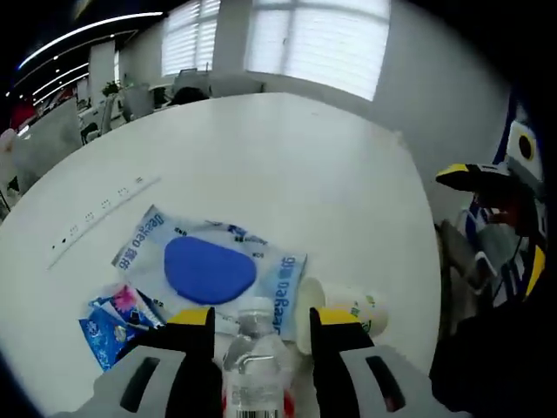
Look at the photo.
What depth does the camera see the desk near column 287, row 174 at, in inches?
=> 14.6 in.
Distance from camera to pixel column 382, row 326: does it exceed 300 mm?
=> No.
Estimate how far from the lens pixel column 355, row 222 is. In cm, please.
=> 30.1 cm.
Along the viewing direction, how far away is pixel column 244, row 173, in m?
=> 0.359 m.
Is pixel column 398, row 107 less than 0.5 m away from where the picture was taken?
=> No.
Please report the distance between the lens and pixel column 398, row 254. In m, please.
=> 0.262 m.
